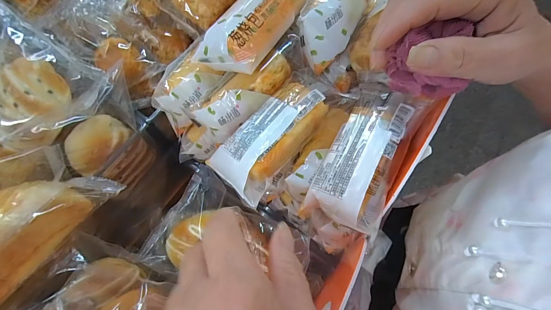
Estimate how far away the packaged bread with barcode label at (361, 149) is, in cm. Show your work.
Edge pixels: (382, 84), (336, 223)
Physical size ~ 12.8 cm
Size in the image = sqrt((382 - 336)**2 + (223 - 84)**2) = 146 px
Focal length ~ 280 px
Depth = focal length * physical size / size in the image = 280 * 12.8 / 146 = 24.5 cm
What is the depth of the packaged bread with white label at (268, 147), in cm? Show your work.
Edge pixels: (321, 92), (229, 185)
Physical size ~ 12.0 cm
Size in the image = sqrt((321 - 229)**2 + (185 - 92)**2) = 131 px
Depth = focal length * physical size / size in the image = 280 * 12.0 / 131 = 25.6 cm
